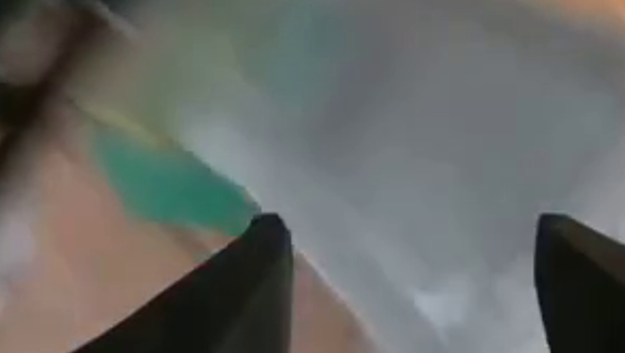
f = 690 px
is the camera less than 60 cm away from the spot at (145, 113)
yes
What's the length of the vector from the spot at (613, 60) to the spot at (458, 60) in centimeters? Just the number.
8.4
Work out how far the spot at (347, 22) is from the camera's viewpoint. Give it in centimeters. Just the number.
36.5
